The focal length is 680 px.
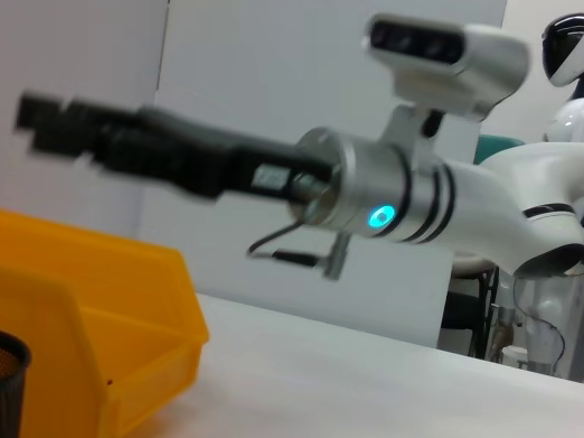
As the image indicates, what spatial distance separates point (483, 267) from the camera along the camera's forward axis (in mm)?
1644

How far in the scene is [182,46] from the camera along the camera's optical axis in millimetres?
845

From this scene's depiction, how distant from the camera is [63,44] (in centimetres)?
65.5

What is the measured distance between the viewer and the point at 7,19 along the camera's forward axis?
572 mm

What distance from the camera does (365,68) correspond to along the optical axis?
0.797 metres

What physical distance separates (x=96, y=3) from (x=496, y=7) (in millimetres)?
425

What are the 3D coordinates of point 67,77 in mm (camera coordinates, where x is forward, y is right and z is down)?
(673, -220, -139)

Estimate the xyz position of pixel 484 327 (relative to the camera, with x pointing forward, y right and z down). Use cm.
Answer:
(239.3, 67.3, 37.9)

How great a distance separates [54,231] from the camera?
551mm

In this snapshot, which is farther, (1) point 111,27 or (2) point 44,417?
(1) point 111,27

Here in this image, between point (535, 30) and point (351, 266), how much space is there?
192.6 cm

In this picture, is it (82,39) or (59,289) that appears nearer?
(59,289)

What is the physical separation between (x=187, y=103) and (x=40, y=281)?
484 mm

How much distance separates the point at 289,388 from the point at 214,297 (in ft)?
0.917

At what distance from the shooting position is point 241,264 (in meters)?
0.863

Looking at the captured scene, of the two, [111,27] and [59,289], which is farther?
[111,27]

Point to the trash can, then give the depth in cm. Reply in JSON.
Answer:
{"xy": [81, 329], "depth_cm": 39.7}

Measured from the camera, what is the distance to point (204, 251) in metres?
0.872
